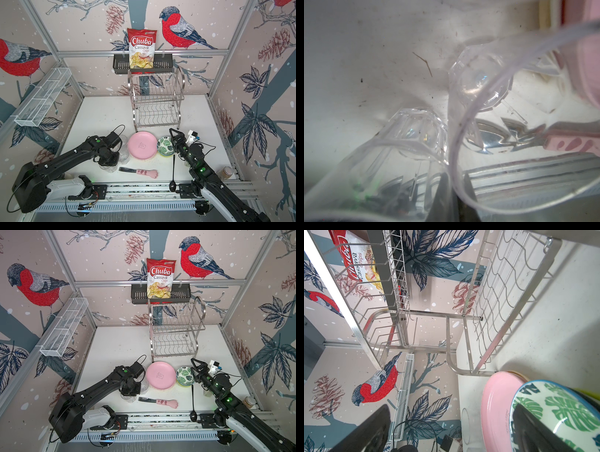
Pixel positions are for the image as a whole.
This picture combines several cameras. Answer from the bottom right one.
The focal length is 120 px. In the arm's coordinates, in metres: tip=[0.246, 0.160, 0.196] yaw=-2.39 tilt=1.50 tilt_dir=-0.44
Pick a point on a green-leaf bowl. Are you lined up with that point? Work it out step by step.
Green-leaf bowl: pixel (567, 409)
Where the gripper would land if lowered vertically: (587, 416)
Gap right in the image ≈ -0.015 m
Gap up in the image ≈ 0.009 m
Image right, in the arm's axes = (cos(yaw), sin(yaw)) = (cos(-2.39), sin(-2.39)) = (-0.731, -0.683)
Image up, in the arm's axes = (-sin(yaw), cos(yaw)) = (0.683, -0.731)
Move = gap right × image right + gap up × image up = -0.015 × (-0.731, -0.683) + 0.009 × (0.683, -0.731) = (0.017, 0.004) m
Goal = tip + move = (0.246, 0.160) + (0.017, 0.004) = (0.263, 0.164) m
Length of the move = √(0.017² + 0.004²) = 0.017 m
Lined up (within 0.02 m)? 0.017 < 0.02, so yes
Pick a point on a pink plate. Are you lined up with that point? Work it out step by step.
Pink plate: pixel (496, 403)
Where the gripper would land if lowered vertically: (587, 416)
Gap right in the image ≈ -0.208 m
Gap up in the image ≈ 0.069 m
Image right, in the arm's axes = (cos(yaw), sin(yaw)) = (cos(-2.39), sin(-2.39)) = (-0.731, -0.683)
Image up, in the arm's axes = (-sin(yaw), cos(yaw)) = (0.683, -0.731)
Move = gap right × image right + gap up × image up = -0.208 × (-0.731, -0.683) + 0.069 × (0.683, -0.731) = (0.199, 0.092) m
Goal = tip + move = (0.246, 0.160) + (0.199, 0.092) = (0.445, 0.252) m
Length of the move = √(0.199² + 0.092²) = 0.219 m
Lined up (within 0.02 m)? 0.219 ≥ 0.02, so no
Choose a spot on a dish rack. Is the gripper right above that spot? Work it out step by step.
Dish rack: pixel (496, 293)
Where the gripper would land if lowered vertically: (587, 416)
Gap right in the image ≈ -0.081 m
Gap up in the image ≈ 0.354 m
Image right, in the arm's axes = (cos(yaw), sin(yaw)) = (cos(-2.39), sin(-2.39)) = (-0.731, -0.683)
Image up, in the arm's axes = (-sin(yaw), cos(yaw)) = (0.683, -0.731)
Move = gap right × image right + gap up × image up = -0.081 × (-0.731, -0.683) + 0.354 × (0.683, -0.731) = (0.301, -0.203) m
Goal = tip + move = (0.246, 0.160) + (0.301, -0.203) = (0.547, -0.043) m
Length of the move = √(0.301² + (-0.203)²) = 0.363 m
Lined up (within 0.02 m)? 0.363 ≥ 0.02, so no
